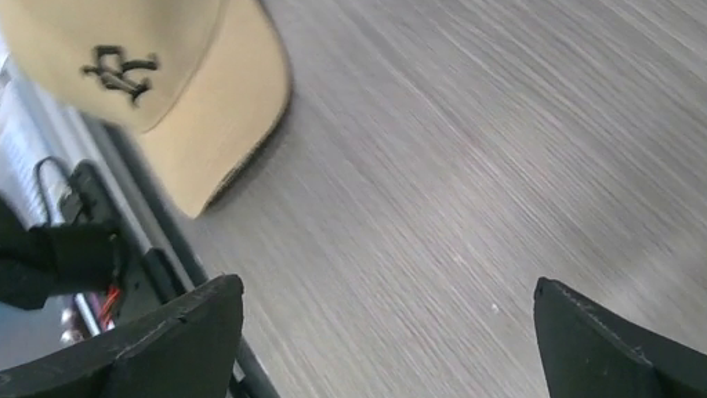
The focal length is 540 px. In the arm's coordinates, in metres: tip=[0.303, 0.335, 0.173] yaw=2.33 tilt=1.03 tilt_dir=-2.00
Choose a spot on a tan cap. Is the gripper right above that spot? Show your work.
Tan cap: pixel (127, 11)
Going straight down, the gripper lands at: (549, 272)
Error right in the picture ≈ -0.259 m
Error up in the picture ≈ 0.170 m
Picture right, in the arm's axes = (cos(yaw), sin(yaw)) = (cos(2.33), sin(2.33)) = (-0.688, 0.725)
Picture up, in the arm's axes = (-sin(yaw), cos(yaw)) = (-0.725, -0.688)
Move = error right · picture right + error up · picture up = -0.259 · (-0.688, 0.725) + 0.170 · (-0.725, -0.688) = (0.055, -0.305) m
Target = tip + move = (0.303, 0.335) + (0.055, -0.305) = (0.358, 0.030) m
Distance to move = √(0.055² + (-0.305)²) = 0.310 m
Lined up (within 0.02 m)? 0.310 ≥ 0.02, so no
